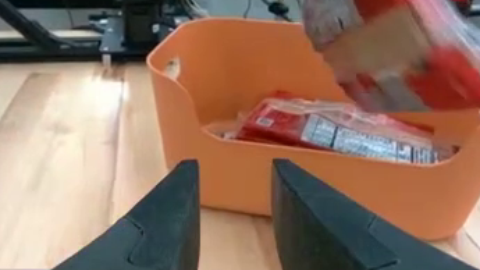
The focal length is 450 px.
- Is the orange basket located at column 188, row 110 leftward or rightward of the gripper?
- left
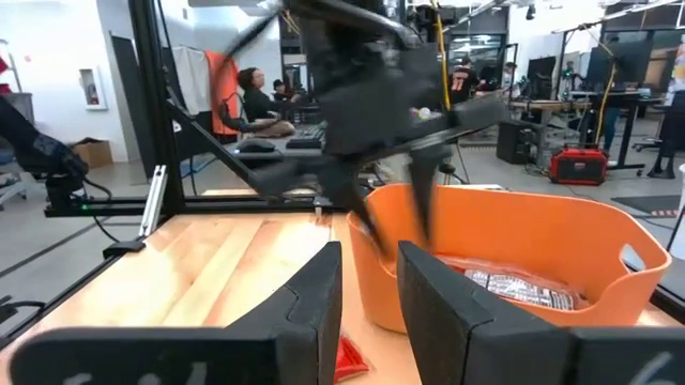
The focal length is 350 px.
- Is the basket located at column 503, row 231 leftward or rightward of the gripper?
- right
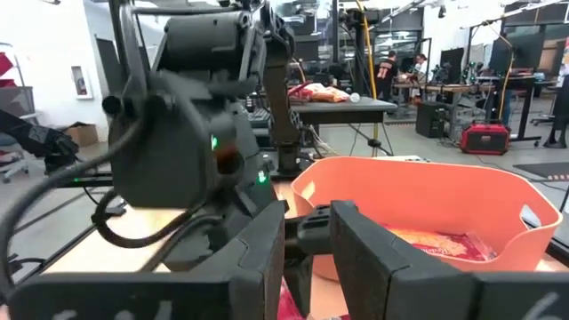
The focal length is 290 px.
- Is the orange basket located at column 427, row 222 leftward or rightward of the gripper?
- right
